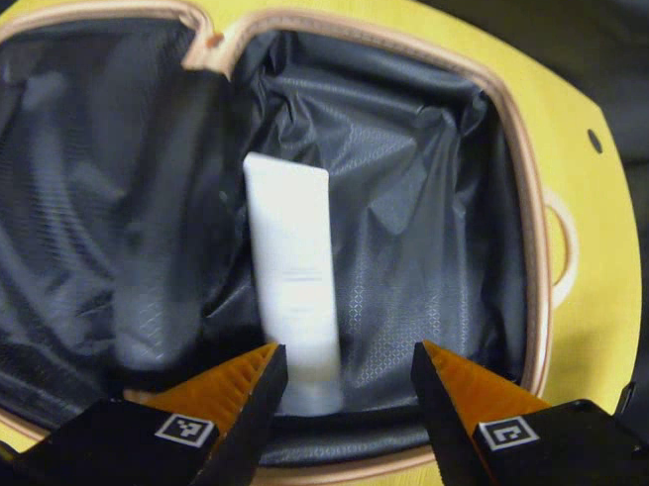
> Along the viewing direction, how far away is pixel column 603, row 148?
A) 2.865 metres
B) 1.453 metres
C) 0.737 metres
D) 0.374 metres
D
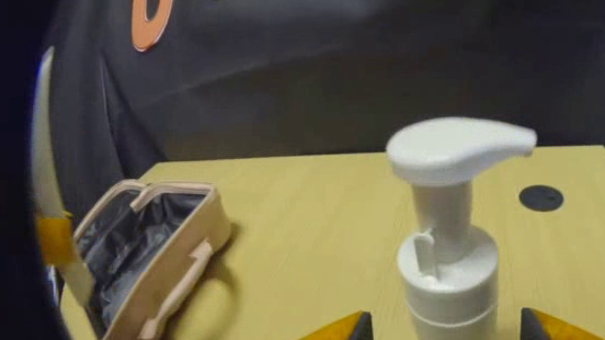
> Along the viewing direction, how far away is pixel column 202, row 51?
A) 0.167 metres
B) 0.705 metres
C) 0.343 metres
B
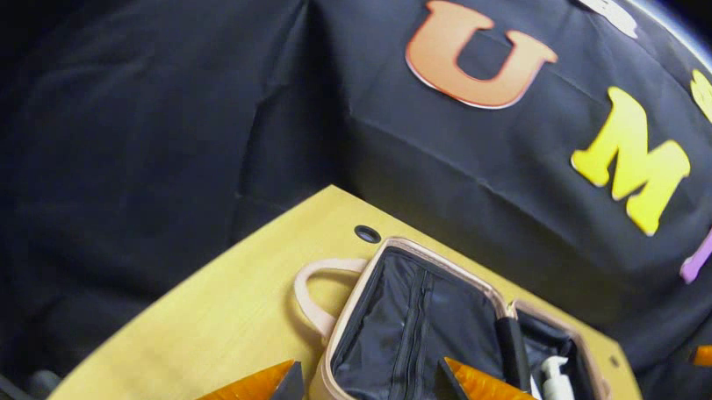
> Along the viewing direction, how far away is pixel column 442, row 279?
A) 0.177 metres
B) 0.367 metres
B
